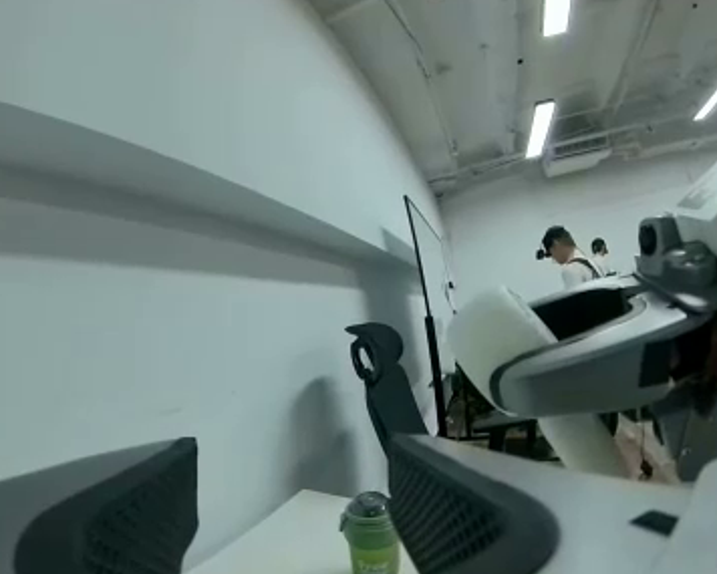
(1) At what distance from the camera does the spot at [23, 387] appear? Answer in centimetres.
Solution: 25.4 centimetres
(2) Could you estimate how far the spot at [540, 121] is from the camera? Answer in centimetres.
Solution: 276.7 centimetres
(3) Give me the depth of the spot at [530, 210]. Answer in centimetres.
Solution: 430.6 centimetres
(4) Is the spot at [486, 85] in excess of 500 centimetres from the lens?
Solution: No
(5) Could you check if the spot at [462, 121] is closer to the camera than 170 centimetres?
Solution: No
